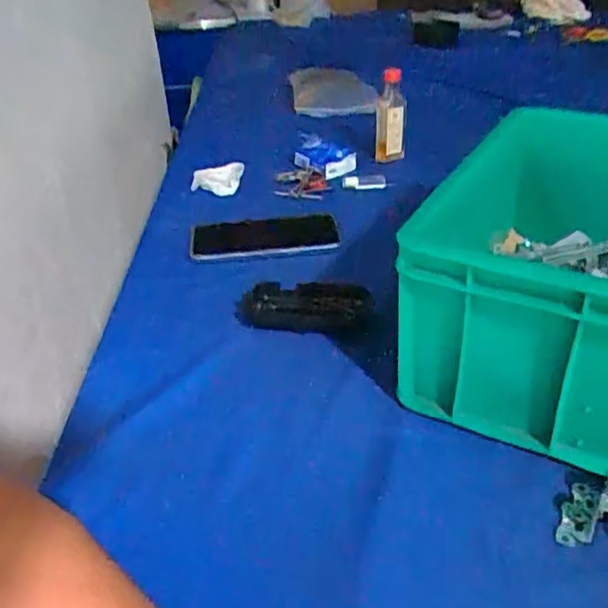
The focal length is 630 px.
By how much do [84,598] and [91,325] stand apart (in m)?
0.924

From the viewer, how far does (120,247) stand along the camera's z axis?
117.9cm

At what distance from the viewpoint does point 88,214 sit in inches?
42.03

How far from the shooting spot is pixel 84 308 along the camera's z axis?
115.0 centimetres

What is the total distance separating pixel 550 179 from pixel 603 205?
2.59 inches

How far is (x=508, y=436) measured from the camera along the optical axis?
0.441m

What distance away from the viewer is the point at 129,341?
2.020 feet

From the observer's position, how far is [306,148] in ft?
2.738

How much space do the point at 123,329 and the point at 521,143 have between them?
41.4 cm

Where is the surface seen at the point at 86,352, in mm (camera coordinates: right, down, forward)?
(-408, 91, 1178)

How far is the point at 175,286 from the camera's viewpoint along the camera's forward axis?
2.031ft

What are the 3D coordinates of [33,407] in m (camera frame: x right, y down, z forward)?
(-0.483, 0.185, 1.124)

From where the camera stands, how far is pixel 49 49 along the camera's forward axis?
722mm

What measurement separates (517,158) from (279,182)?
33.4 cm

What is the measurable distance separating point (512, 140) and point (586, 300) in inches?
9.58

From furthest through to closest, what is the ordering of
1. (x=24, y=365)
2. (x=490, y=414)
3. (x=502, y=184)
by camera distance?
1. (x=24, y=365)
2. (x=502, y=184)
3. (x=490, y=414)

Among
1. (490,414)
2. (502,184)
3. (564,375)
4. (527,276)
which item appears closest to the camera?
(527,276)

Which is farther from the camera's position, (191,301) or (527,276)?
(191,301)

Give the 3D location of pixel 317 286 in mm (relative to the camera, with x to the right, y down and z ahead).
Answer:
(12, -16, 586)

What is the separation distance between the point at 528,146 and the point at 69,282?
0.837m

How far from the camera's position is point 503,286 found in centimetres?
37.3

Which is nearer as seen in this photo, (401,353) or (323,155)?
(401,353)

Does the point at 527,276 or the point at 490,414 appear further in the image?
the point at 490,414
